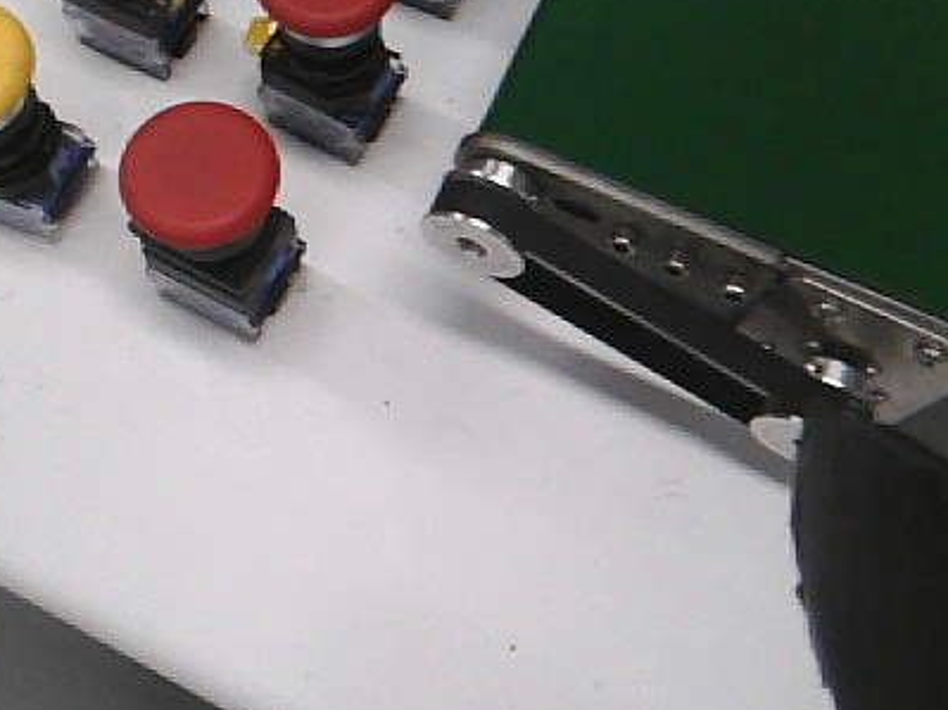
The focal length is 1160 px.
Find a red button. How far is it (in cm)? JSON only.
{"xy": [203, 162], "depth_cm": 27.3}
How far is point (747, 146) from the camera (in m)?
0.282
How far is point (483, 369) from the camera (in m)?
0.330
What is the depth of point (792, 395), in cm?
28.5
